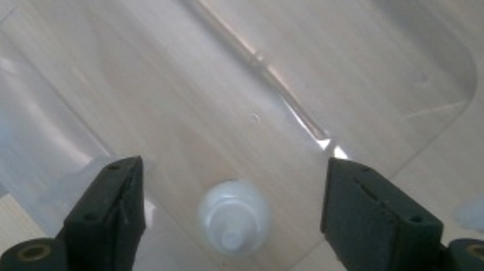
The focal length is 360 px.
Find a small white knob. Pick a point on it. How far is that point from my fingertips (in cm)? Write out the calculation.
Where the fingertips would meet: pixel (228, 186), depth ≈ 11.2 cm
Small white knob: pixel (233, 208), depth ≈ 20.1 cm
Forward = object depth - fingertip depth = 20.1 - 11.2 = 8.9 cm
Right of the fingertips ≈ 1.0 cm
Down from the fingertips ≈ 1.8 cm
Straight-line distance = √(forward² + right² + down²) = √(8.9² + 1.0² + 1.8²) = 9.1 cm
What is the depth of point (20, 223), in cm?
20.9
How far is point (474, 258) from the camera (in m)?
0.065
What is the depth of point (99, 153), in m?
0.205
